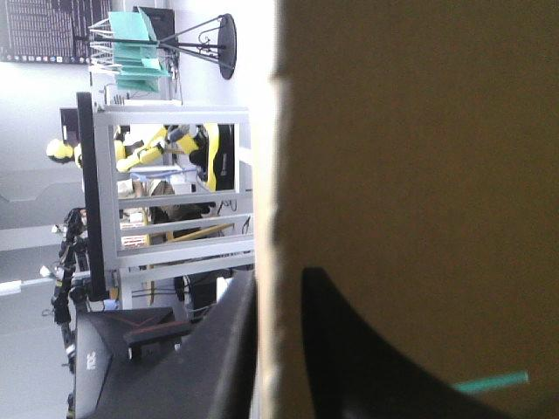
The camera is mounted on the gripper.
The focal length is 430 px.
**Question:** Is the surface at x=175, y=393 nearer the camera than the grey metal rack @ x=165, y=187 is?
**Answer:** yep

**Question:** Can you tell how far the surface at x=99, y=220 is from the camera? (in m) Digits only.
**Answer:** 1.392

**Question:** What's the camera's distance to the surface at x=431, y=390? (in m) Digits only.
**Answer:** 0.064

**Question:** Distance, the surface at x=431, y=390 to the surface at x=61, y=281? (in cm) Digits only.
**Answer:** 193.0

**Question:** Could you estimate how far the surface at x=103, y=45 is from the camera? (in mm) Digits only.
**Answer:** 2463

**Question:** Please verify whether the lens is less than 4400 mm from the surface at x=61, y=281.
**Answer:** yep

